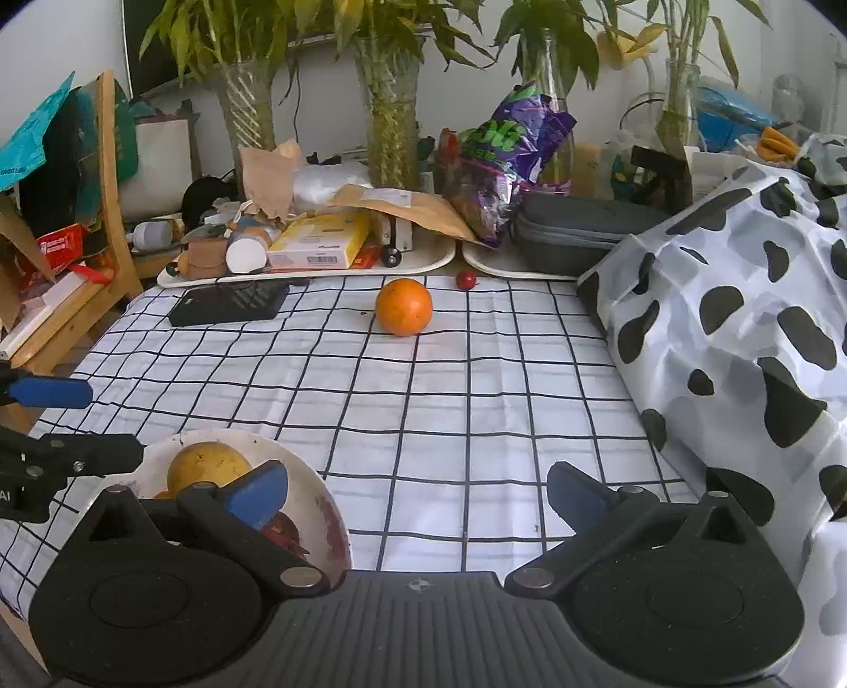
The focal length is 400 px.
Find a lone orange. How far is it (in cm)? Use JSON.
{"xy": [404, 307], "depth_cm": 33.9}
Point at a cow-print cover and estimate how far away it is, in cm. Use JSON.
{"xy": [741, 317], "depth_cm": 25.5}
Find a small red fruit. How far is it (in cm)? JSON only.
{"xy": [466, 278], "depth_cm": 41.7}
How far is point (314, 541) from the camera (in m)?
0.205
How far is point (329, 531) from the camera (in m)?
0.200
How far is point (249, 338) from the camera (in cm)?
38.0
